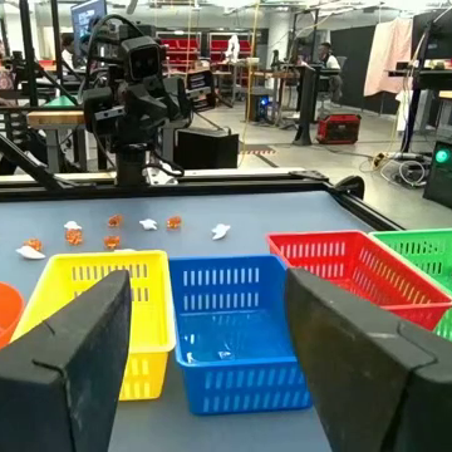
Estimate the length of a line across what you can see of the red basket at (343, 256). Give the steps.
Physical size ≈ 16.7 cm
Edge pixels: (290, 233), (451, 307)
Size in the image = √((451 - 290)² + (307 - 233)²) = 177 px
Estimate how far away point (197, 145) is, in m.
2.837
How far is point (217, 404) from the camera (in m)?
0.281
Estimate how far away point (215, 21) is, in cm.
420.5
